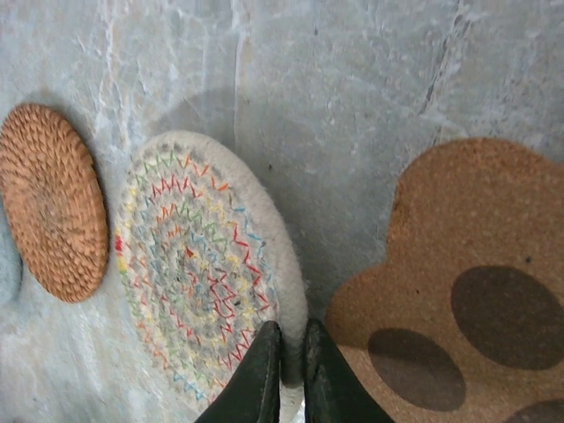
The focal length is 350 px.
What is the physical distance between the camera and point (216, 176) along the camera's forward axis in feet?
0.33

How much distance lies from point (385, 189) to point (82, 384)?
8.90 inches

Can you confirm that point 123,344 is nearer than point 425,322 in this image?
No

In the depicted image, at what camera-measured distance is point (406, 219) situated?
8.2 centimetres

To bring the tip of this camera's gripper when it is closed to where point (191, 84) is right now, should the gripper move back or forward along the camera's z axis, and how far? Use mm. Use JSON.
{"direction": "forward", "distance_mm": 23}

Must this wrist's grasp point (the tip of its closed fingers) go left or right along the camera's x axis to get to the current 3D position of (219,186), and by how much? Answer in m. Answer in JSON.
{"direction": "left", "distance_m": 0.021}

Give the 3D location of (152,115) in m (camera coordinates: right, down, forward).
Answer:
(-0.051, -0.037, 0.131)

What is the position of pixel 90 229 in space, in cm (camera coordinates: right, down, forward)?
(-9.2, 0.8, 16.2)

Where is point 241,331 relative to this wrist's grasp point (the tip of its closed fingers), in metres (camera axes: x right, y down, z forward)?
(-0.016, 0.003, 0.013)

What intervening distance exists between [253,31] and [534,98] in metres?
0.07

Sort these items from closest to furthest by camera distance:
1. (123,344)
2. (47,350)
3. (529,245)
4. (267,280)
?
(529,245), (267,280), (123,344), (47,350)

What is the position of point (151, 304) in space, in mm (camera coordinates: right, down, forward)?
(-55, 38, 142)

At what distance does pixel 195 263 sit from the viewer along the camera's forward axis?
0.385 feet

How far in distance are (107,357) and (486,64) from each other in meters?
0.21

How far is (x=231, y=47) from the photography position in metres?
0.11

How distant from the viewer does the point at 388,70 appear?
0.08 m

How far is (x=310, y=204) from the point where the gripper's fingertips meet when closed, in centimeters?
3.8

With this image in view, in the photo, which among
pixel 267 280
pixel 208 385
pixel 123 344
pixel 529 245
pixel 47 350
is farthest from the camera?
pixel 47 350

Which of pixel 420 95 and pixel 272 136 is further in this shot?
pixel 272 136

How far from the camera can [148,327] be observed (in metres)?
0.15

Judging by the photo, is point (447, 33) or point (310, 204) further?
point (310, 204)

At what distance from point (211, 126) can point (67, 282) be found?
0.13 m

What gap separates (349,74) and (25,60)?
0.18 metres

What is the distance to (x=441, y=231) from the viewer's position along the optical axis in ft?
0.26

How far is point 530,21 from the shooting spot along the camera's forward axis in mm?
67

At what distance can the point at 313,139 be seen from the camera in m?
0.10

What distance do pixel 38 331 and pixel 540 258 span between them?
0.938ft
